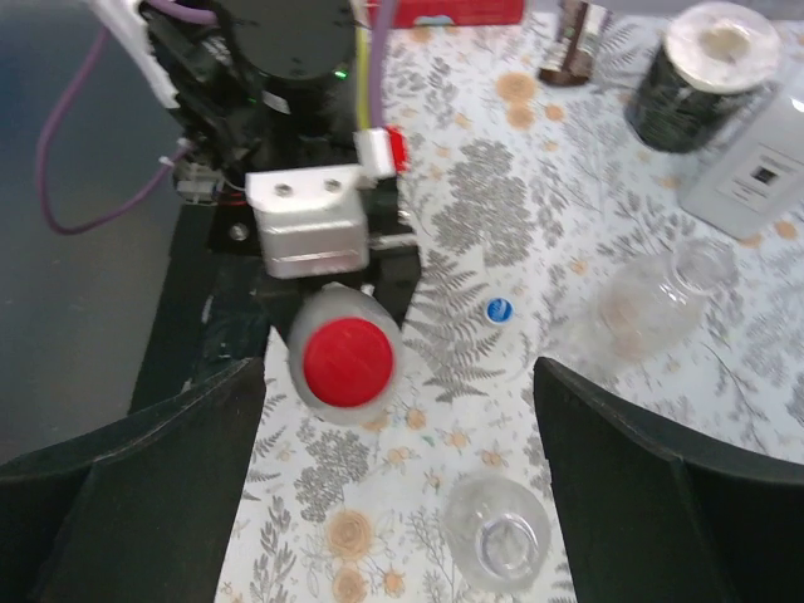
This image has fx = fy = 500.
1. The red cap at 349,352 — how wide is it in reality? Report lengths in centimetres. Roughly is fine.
3 cm
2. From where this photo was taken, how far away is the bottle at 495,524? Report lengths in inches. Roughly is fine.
17 in
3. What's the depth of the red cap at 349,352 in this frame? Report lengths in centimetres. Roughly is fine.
17 cm
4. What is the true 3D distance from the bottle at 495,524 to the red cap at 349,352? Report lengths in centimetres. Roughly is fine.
33 cm
